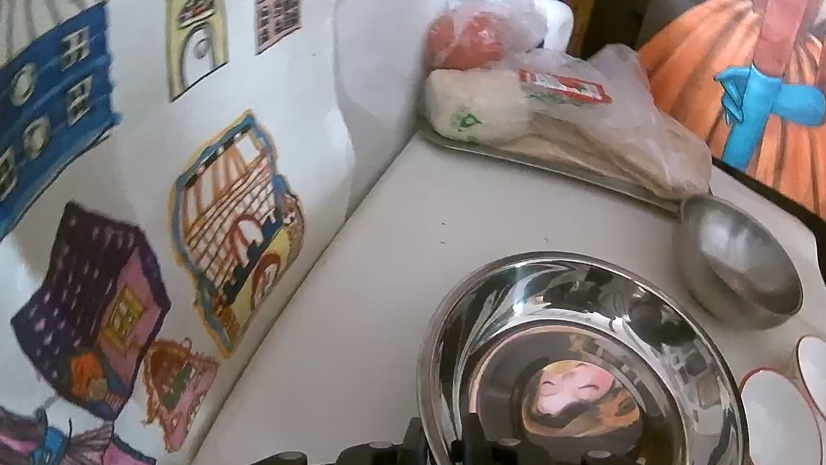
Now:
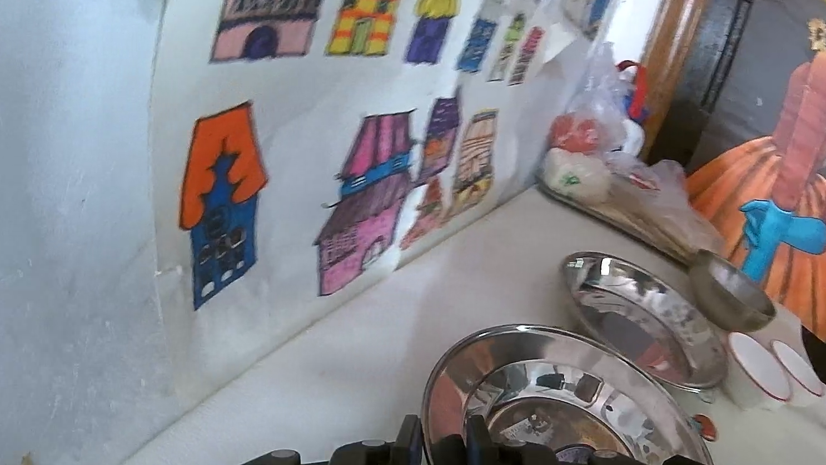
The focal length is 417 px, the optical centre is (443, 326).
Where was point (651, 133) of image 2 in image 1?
[582, 10]
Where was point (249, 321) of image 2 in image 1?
out of view
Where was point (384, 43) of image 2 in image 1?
out of view
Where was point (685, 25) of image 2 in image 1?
out of view
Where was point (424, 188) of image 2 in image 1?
[138, 390]
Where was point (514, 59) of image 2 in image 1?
[239, 7]
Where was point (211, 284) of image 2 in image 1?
out of view
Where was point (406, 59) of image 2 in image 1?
out of view
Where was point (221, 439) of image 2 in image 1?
out of view
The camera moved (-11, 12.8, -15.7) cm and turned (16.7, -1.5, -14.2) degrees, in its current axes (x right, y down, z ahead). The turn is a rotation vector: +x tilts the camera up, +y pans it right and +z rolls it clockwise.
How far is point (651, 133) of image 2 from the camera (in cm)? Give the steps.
In image 1: (582, 10)
Lens distortion: too large to triangulate
Depth by eye ~ 61.2 cm
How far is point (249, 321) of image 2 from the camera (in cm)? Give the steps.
In image 1: out of view, so can't triangulate
Depth by eye ~ 19.3 cm
